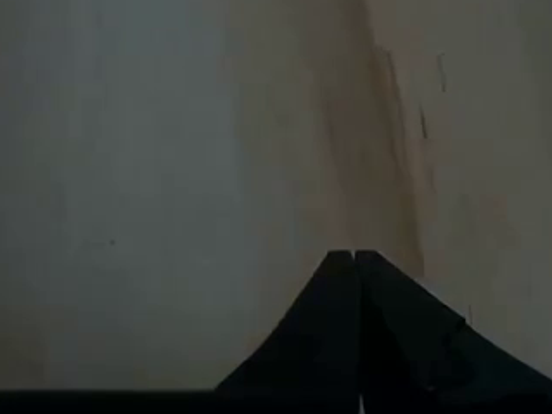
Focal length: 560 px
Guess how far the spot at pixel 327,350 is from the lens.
67 mm.
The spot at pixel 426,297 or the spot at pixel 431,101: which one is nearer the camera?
The spot at pixel 426,297.
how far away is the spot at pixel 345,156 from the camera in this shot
153 mm.
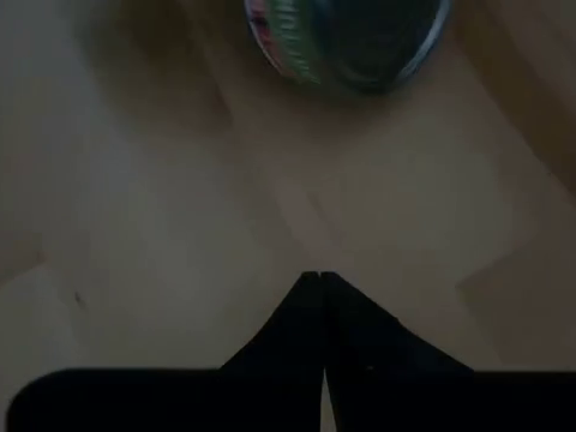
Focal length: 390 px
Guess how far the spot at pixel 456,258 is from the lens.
157 mm.
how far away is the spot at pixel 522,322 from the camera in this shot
152 mm.
